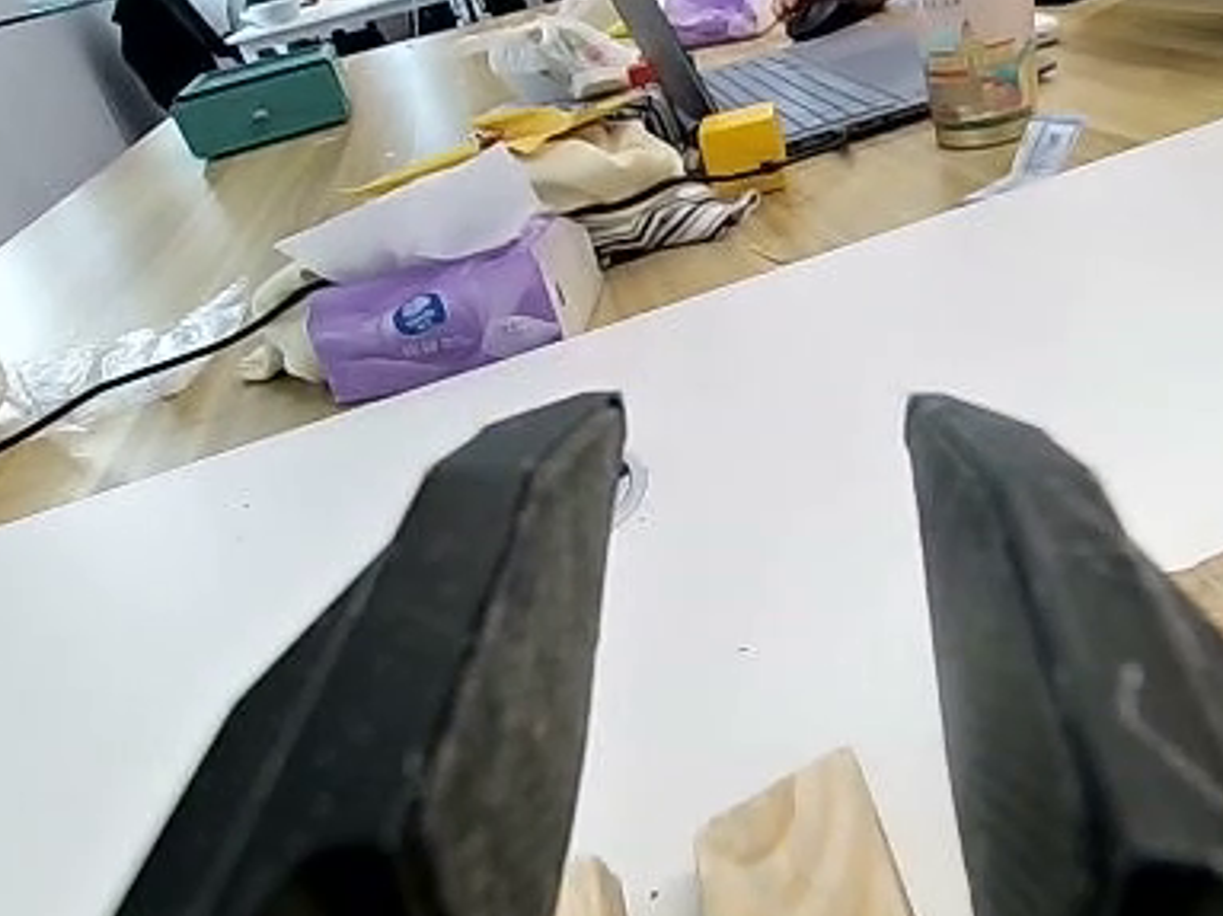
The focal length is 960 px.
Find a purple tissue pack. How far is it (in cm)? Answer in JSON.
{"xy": [429, 320], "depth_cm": 43.1}
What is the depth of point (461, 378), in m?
0.409
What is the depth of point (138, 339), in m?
0.573
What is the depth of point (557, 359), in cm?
40.6
